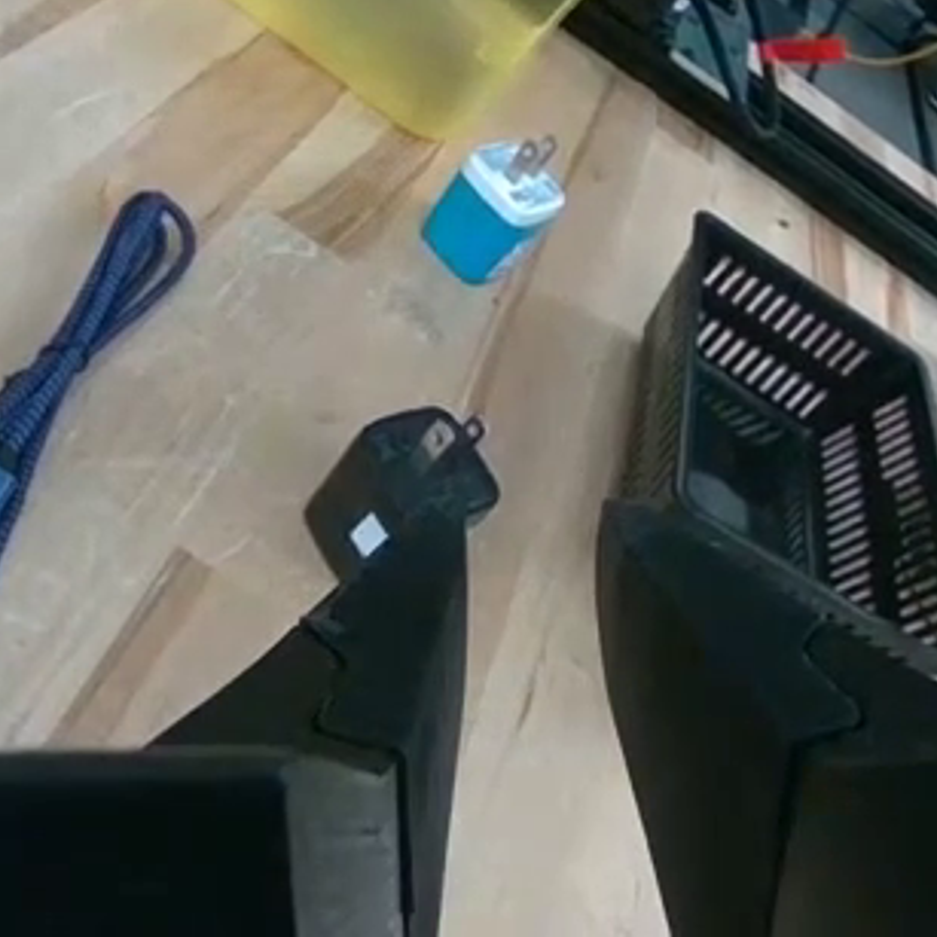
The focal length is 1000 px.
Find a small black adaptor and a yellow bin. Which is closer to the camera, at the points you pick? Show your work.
Small black adaptor: pixel (410, 480), depth ≈ 24.0 cm
Yellow bin: pixel (422, 25), depth ≈ 37.4 cm
Compare the depths: 24.0 < 37.4
Closer to the camera: small black adaptor
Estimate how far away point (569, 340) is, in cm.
37.4
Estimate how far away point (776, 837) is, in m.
0.061
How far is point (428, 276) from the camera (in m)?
0.355
